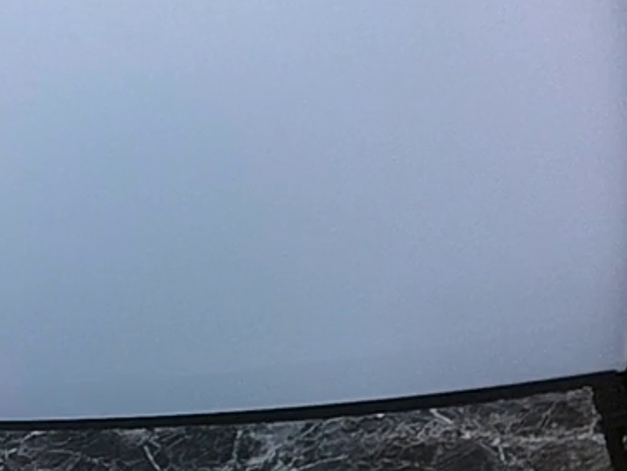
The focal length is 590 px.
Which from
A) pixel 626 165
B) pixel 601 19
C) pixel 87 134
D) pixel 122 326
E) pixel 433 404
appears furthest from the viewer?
pixel 122 326

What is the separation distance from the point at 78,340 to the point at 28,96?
251mm

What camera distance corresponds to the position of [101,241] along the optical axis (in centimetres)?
50.2

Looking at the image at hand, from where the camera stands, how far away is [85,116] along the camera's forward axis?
450 mm

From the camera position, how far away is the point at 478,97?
41.5cm

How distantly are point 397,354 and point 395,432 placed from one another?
0.07 metres

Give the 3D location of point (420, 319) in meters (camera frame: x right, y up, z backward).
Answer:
(0.092, -0.071, -0.502)

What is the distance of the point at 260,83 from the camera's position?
42.7 cm

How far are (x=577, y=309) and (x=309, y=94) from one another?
0.29m

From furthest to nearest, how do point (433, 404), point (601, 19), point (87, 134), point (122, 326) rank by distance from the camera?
point (122, 326), point (433, 404), point (87, 134), point (601, 19)

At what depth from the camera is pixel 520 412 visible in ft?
1.53

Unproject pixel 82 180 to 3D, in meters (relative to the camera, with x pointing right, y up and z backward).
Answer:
(-0.195, 0.049, -0.476)

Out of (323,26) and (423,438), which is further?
(423,438)

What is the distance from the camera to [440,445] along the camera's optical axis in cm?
45.7

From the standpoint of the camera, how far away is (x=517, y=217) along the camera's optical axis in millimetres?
453

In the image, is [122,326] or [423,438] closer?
[423,438]

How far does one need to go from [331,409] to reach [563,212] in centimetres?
26.5

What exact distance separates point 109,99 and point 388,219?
23.9cm

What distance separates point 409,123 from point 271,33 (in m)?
0.12

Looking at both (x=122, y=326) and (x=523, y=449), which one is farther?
(x=122, y=326)

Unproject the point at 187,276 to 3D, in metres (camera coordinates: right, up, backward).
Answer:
(-0.109, -0.035, -0.508)

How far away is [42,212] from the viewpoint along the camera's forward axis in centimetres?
49.4

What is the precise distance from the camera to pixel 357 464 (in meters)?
0.46
